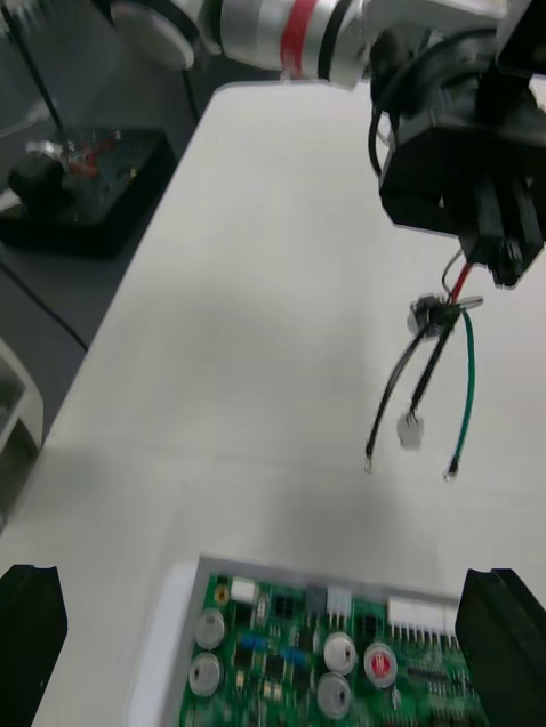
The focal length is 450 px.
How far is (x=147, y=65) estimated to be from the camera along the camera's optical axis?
2814 millimetres

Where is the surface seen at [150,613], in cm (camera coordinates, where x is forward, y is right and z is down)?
(41.1, -11.4, 23.2)

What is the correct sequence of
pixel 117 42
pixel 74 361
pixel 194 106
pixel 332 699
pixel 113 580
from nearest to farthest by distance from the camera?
pixel 332 699 < pixel 113 580 < pixel 74 361 < pixel 194 106 < pixel 117 42

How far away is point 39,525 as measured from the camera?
1.539 feet

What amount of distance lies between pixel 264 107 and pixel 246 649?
0.97 metres

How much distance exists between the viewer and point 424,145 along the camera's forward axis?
0.805ft

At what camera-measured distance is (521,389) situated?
51.0cm

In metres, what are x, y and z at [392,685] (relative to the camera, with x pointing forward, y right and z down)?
(0.249, 0.067, 0.180)

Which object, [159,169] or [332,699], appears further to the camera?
[159,169]

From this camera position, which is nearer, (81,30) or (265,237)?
(265,237)

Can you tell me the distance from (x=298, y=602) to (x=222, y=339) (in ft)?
1.23

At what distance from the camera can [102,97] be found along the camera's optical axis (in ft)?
8.57

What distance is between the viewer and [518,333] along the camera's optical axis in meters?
0.55

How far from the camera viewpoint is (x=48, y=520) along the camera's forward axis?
472 mm

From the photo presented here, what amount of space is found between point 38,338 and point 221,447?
4.905 feet

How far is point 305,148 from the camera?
828 mm

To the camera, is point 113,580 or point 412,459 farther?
point 412,459

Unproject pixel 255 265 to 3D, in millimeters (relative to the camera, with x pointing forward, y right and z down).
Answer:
(667, -26, -146)

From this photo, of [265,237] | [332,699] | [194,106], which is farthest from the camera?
[194,106]

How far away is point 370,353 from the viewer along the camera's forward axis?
55.8 cm

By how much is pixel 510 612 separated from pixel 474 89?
286 millimetres

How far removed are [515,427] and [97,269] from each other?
1.75 meters

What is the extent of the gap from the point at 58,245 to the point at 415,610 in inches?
78.98
